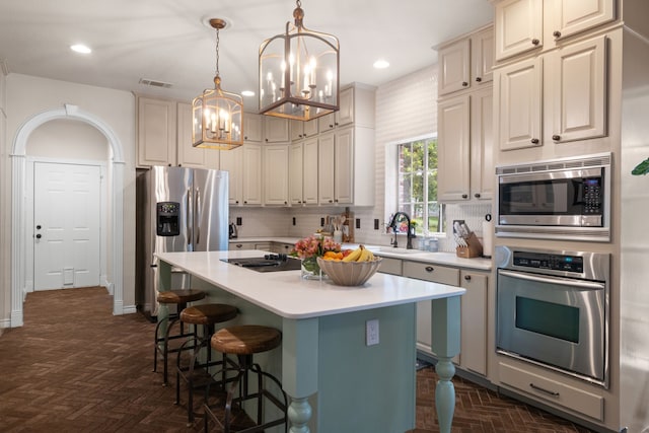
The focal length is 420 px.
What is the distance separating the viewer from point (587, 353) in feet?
7.78

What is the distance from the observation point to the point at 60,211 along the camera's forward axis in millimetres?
6727

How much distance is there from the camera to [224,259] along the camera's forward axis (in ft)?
10.7

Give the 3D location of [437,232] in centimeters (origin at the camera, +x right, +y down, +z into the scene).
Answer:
(114, 16, 428)

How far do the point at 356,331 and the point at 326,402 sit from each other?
1.14ft

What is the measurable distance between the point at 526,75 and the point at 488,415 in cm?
216

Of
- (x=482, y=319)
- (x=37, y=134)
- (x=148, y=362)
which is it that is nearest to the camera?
(x=482, y=319)

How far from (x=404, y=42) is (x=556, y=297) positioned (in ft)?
7.83

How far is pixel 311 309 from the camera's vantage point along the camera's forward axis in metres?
1.58

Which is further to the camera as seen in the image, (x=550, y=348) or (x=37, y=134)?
(x=37, y=134)

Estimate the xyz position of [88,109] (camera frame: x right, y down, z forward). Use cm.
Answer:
(-278, -127, 498)

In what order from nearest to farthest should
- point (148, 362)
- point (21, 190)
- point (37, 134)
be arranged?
point (148, 362)
point (21, 190)
point (37, 134)

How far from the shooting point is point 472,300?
3053 mm

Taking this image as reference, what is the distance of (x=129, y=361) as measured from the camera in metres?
3.56

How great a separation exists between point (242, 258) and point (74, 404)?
57.3 inches

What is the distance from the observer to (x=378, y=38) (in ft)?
11.7

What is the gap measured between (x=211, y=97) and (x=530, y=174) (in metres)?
2.28

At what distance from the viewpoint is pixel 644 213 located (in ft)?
7.89

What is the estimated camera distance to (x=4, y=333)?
4.39 metres

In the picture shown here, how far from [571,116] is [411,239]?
2091 mm

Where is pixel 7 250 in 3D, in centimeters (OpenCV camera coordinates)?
(-337, 37, 449)

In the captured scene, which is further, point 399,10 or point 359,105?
point 359,105

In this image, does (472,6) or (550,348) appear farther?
(472,6)
